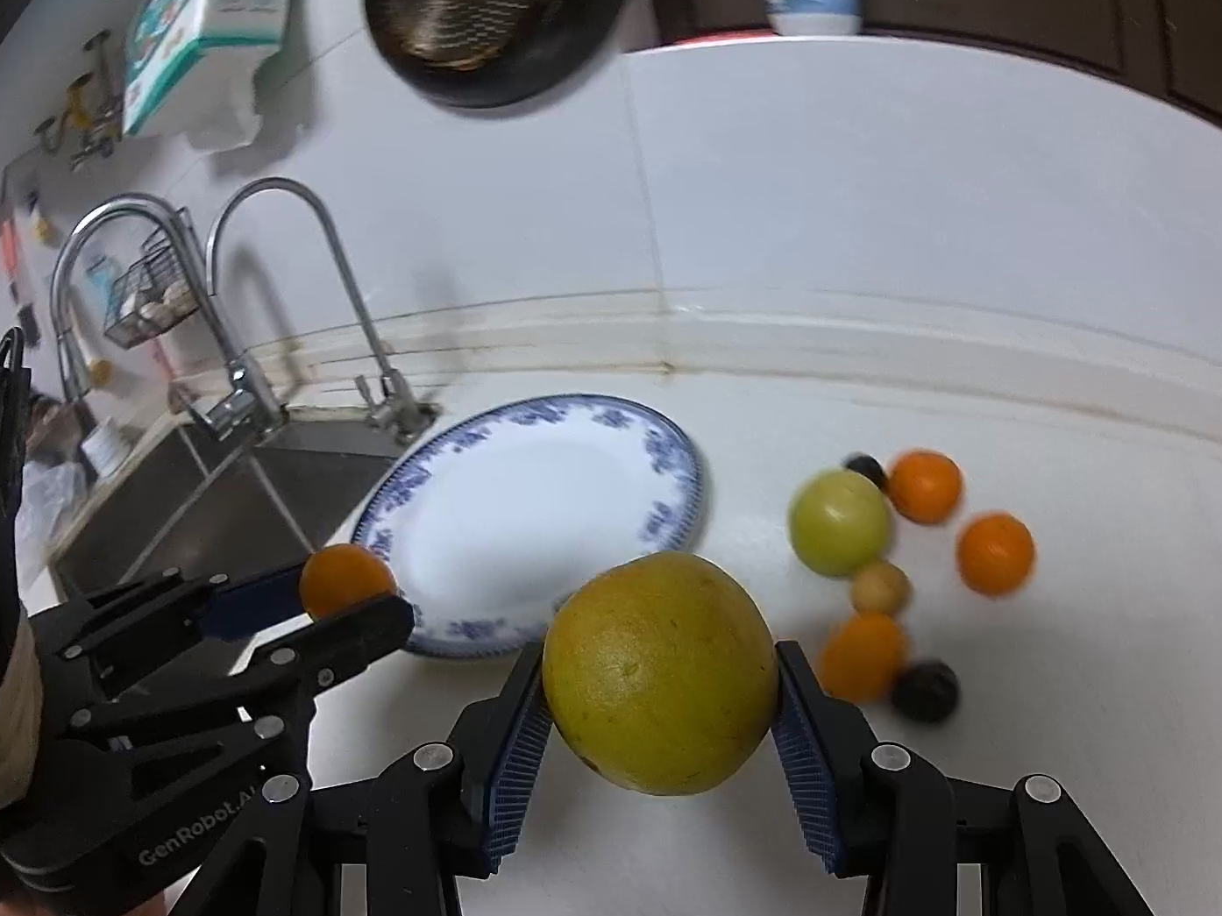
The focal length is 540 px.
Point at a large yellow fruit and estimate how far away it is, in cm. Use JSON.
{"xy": [659, 674], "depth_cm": 8.9}
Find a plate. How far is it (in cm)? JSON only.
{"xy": [532, 496], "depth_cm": 32.3}
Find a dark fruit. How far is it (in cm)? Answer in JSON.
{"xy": [927, 691], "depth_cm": 17.7}
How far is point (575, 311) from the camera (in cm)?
42.3
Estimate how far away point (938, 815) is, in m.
0.06
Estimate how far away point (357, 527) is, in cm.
31.0
